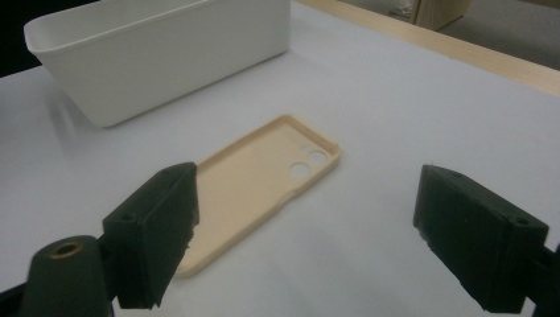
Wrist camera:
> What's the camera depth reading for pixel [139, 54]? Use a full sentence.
Pixel [139, 54] is at a depth of 28 cm.
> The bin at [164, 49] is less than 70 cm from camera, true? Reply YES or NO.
YES
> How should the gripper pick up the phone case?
Grip it gently by its outer edges so that it doesn't bend.
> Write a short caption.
Beige phone case near a white container
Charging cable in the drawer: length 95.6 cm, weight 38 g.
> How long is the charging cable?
The charging cable is 95.6 cm long.
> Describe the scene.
A beige phone case lies open side up on a white tabletop between two dark gripper fingers. Behind it is a white plastic container, and a light wooden edge runs along the far side of the table.
